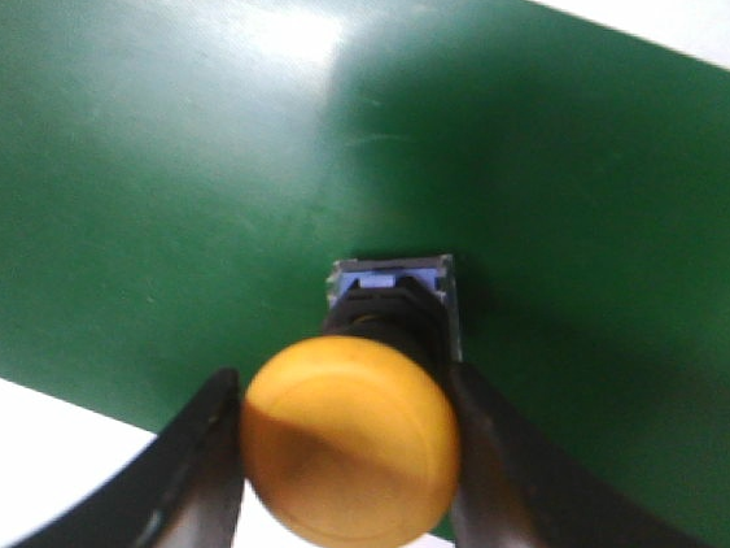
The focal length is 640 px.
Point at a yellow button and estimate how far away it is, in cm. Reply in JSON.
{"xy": [350, 433], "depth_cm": 9.6}
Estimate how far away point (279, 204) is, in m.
0.17
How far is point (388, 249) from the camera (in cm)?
17.4
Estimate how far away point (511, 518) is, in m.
0.08
